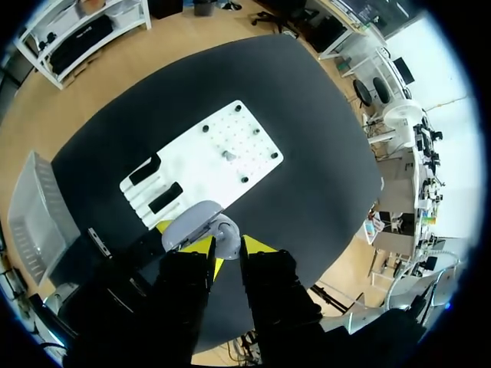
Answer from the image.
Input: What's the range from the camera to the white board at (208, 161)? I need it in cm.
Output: About 29.3 centimeters.
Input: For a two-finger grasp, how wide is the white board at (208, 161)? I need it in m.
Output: Probably around 0.159 meters.
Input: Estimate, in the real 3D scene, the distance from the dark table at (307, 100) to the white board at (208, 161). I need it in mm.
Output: Close to 307 millimeters.
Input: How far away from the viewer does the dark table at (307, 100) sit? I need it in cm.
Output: It's roughly 36.6 centimeters from the lens.
